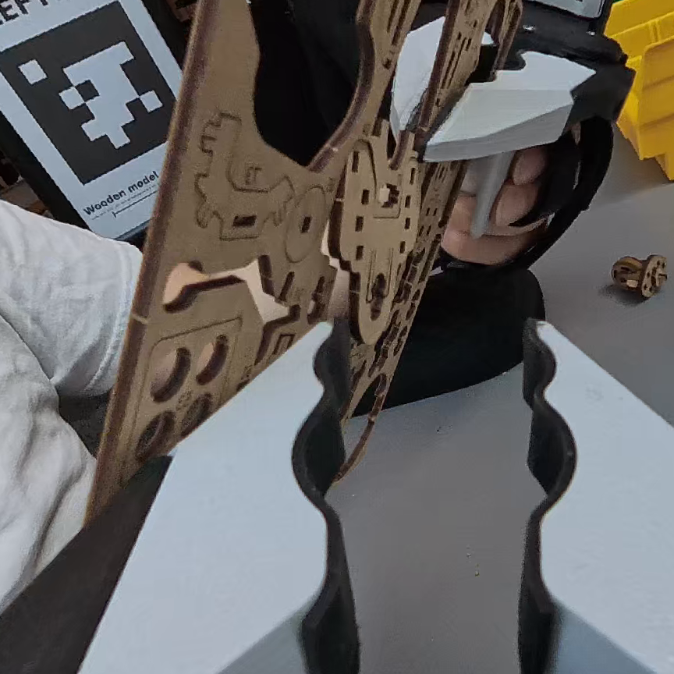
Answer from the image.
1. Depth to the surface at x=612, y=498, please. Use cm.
approx. 7.8 centimetres
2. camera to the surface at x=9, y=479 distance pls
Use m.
approx. 0.366 metres
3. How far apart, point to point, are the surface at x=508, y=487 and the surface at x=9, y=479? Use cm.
approx. 26.4 centimetres
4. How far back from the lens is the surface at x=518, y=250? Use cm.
approx. 28.4 centimetres
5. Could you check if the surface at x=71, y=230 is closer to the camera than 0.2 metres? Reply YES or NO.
NO
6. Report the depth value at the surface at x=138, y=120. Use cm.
approx. 83.6 centimetres
